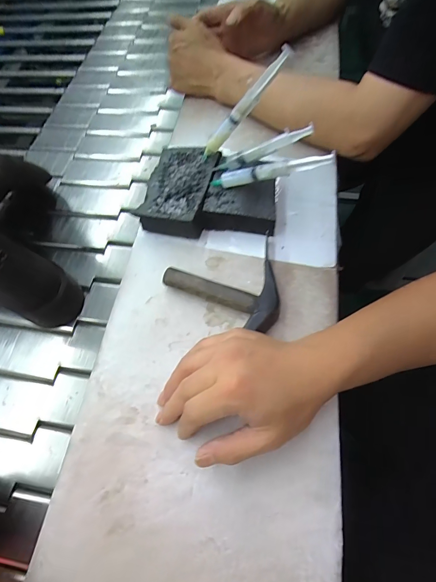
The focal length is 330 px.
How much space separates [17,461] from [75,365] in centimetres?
11.4

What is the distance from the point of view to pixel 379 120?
0.401 m

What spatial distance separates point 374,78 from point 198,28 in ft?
0.931

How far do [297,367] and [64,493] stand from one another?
0.773 feet

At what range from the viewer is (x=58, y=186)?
0.579 metres

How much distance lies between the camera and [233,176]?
39.9 cm

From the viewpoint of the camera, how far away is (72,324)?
44.3 cm

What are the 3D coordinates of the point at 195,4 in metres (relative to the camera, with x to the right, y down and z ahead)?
(-0.062, -0.791, 0.923)

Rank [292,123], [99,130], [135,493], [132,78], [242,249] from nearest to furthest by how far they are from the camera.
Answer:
1. [135,493]
2. [242,249]
3. [292,123]
4. [99,130]
5. [132,78]

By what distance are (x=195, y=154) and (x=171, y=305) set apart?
0.212 meters

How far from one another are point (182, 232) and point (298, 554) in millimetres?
338

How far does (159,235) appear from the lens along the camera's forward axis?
0.423m

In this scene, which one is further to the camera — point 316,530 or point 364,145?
point 364,145

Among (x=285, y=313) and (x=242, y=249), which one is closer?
(x=285, y=313)

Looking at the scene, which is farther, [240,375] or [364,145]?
[364,145]

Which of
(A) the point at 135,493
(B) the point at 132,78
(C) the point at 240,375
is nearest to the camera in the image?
(C) the point at 240,375

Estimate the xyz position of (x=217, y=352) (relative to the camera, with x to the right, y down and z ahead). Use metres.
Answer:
(0.000, 0.052, 0.280)

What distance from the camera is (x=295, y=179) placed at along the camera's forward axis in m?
0.422

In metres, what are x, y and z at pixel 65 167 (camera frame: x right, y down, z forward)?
(-0.270, -0.219, 0.596)

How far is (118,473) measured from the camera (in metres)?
0.302

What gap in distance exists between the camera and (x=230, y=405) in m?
0.248

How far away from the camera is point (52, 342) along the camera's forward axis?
1.420 feet

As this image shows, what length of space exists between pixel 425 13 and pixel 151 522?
54.9 centimetres
